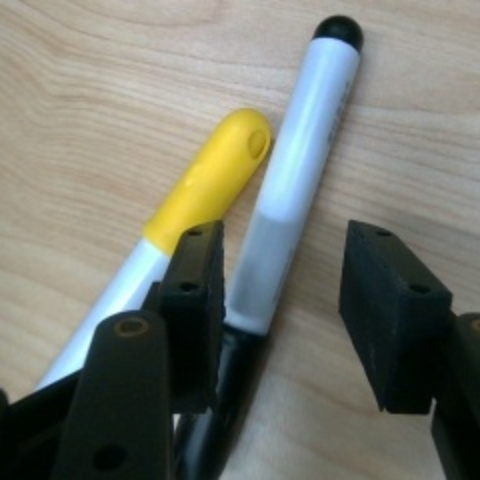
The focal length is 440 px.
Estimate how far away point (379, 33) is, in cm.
12.8
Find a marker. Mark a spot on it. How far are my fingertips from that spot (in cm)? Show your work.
Where the fingertips would meet: at (275, 264), depth ≈ 11.2 cm
Marker: at (205, 435), depth ≈ 10.2 cm
Ahead = object depth - fingertip depth = 10.2 - 11.2 = -1.0 cm
Right of the fingertips ≈ -1.7 cm
Down from the fingertips ≈ 4.0 cm
Total distance = sqrt(ahead^2 + right^2 + down^2) = sqrt((-1.0)^2 + (-1.7)^2 + 4.0^2) = 4.5 cm
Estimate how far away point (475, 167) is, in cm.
11.9
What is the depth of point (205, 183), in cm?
12.0
